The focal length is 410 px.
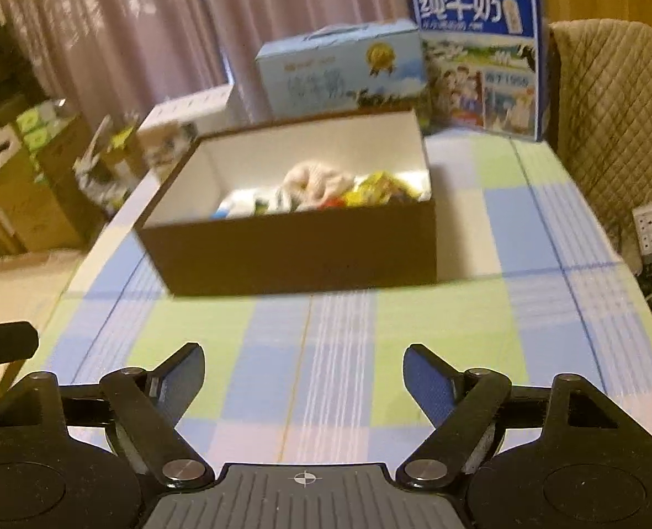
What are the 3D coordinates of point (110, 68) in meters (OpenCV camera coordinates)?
(-0.947, -0.866, 1.496)

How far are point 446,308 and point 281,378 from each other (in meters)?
0.19

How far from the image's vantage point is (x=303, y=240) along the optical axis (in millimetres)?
431

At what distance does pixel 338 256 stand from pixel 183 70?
1.50 meters

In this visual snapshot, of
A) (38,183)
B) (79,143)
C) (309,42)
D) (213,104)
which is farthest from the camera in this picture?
(79,143)

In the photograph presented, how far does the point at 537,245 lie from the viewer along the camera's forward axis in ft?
1.53

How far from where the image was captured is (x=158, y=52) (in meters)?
1.48

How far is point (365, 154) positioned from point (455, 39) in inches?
10.53

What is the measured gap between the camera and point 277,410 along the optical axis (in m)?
0.38

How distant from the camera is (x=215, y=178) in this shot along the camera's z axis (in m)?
0.67

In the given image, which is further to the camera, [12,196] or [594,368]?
[12,196]

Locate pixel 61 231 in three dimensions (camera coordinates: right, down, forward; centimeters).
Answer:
(-89.0, -10.4, 118.0)

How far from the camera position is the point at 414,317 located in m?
0.43

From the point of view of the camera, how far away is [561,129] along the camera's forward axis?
69.6cm

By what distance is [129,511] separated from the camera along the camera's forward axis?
0.147 feet

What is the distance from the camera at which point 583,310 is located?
383 millimetres

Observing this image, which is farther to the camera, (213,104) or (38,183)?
(38,183)

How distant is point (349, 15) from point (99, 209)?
1.19 meters

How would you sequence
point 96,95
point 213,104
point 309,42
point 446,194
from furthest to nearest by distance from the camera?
point 96,95 → point 213,104 → point 309,42 → point 446,194

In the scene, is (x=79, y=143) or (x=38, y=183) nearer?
(x=38, y=183)

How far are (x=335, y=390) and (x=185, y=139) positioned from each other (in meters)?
0.54

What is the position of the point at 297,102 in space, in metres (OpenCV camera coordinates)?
(-0.047, -0.277, 0.669)

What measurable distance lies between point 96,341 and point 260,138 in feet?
1.28
